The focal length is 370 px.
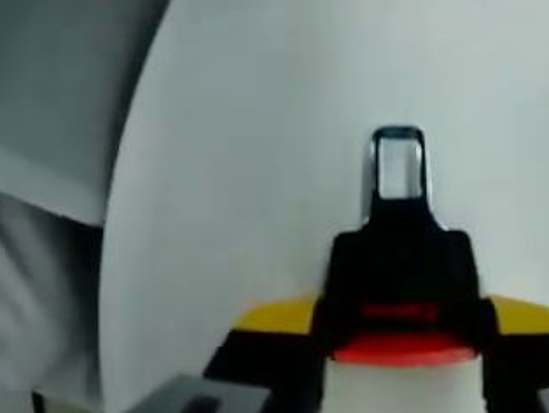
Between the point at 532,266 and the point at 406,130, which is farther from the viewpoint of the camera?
the point at 406,130

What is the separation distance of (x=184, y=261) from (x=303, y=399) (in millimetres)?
99

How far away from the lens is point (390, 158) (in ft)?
0.47

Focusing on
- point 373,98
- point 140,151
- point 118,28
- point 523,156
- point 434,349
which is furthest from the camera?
point 118,28

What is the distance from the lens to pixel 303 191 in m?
0.15

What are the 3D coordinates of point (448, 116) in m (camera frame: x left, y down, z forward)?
(-0.073, -0.037, 0.140)

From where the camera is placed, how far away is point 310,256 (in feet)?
0.48

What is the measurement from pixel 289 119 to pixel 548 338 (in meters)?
0.13

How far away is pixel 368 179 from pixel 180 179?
8.7 cm

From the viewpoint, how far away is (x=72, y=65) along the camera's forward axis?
0.18m

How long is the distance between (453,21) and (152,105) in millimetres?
164

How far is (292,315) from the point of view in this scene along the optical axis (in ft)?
0.34

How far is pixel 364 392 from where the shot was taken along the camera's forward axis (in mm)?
128

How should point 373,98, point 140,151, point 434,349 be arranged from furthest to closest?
1. point 140,151
2. point 373,98
3. point 434,349

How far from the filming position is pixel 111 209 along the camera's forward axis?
18.3 cm

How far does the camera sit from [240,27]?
0.18 meters

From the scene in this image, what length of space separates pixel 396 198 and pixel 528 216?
2.18 inches

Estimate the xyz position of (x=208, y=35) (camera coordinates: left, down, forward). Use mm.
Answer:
(41, -92, 191)

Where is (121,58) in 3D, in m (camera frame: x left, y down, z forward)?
(0.104, -0.087, 0.212)

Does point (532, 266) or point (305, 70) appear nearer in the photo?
point (532, 266)

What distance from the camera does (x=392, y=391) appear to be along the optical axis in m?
0.12

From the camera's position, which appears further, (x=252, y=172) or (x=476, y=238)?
(x=252, y=172)

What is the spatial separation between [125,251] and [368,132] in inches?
5.12
